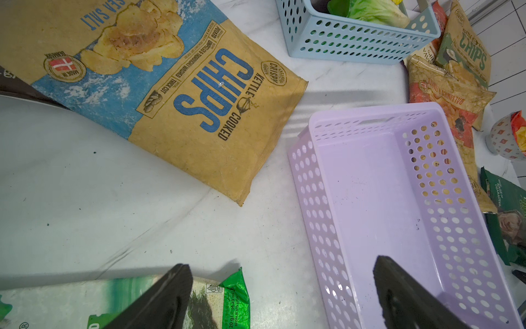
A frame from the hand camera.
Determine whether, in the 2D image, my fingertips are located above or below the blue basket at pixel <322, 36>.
below
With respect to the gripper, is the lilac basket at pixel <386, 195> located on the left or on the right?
right
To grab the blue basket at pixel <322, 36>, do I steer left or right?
right
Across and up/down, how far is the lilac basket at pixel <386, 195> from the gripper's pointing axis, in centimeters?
right by 18.9 cm; down by 9.1 cm
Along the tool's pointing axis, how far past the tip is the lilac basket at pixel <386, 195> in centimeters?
approximately 18.8 cm
